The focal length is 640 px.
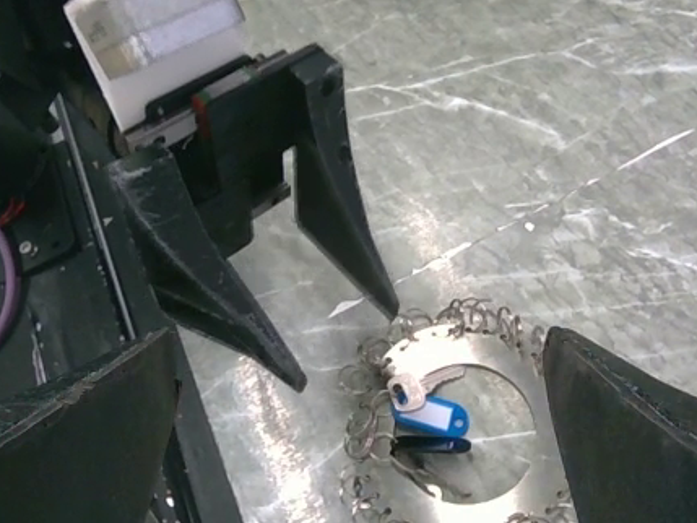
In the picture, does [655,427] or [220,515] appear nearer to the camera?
[655,427]

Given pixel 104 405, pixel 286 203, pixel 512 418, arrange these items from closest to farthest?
pixel 104 405, pixel 512 418, pixel 286 203

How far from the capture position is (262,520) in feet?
1.30

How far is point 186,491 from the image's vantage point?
41.9cm

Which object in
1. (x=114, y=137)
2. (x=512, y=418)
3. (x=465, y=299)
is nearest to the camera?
(x=114, y=137)

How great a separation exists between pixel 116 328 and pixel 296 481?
0.18 meters

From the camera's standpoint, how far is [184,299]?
0.29m

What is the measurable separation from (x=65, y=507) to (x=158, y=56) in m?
0.16

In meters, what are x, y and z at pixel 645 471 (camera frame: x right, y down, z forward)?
(0.043, 0.031, 0.090)

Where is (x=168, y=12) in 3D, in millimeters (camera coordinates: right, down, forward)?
(-57, -79, 205)

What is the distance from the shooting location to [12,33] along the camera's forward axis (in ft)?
0.87

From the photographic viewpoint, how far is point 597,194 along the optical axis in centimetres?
43.7

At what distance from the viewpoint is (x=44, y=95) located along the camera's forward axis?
32.1 cm

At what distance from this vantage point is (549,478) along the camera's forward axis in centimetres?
36.8

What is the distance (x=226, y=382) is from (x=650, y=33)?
41.3cm

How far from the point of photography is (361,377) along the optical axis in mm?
420

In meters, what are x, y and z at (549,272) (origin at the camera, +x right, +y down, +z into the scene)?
(0.135, 0.007, 0.422)

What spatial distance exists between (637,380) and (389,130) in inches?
16.24

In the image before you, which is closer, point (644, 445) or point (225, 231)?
point (644, 445)

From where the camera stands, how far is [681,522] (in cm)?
7.9

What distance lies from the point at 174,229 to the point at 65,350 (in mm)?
280

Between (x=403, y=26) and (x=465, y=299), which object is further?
(x=403, y=26)

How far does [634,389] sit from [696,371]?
0.32 meters
